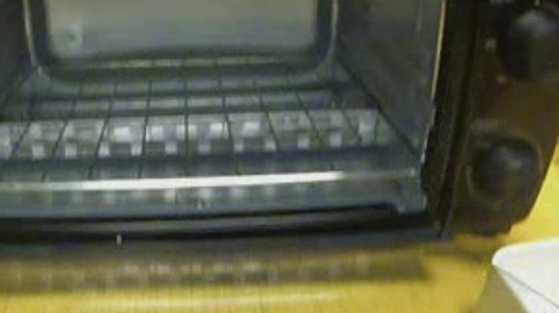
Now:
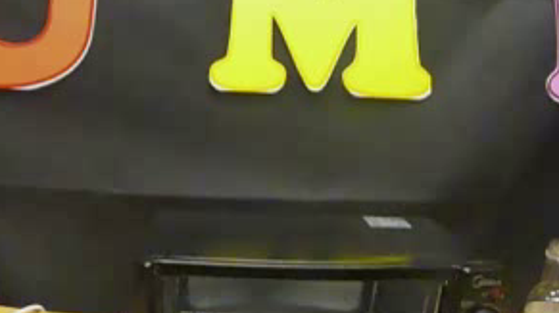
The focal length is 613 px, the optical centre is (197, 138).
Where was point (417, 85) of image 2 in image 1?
out of view
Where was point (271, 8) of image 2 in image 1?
out of view
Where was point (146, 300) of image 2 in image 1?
out of view
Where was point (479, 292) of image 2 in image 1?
out of view
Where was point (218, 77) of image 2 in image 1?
out of view
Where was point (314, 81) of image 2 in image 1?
out of view
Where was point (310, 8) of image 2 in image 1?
out of view
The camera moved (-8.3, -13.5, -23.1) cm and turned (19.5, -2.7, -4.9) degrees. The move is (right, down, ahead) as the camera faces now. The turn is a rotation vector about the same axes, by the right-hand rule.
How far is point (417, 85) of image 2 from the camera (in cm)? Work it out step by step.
In image 1: out of view, so can't triangulate
Depth by eye ≈ 87.0 cm
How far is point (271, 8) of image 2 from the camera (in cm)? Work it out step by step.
In image 1: out of view, so can't triangulate
Depth by eye ≈ 85.9 cm
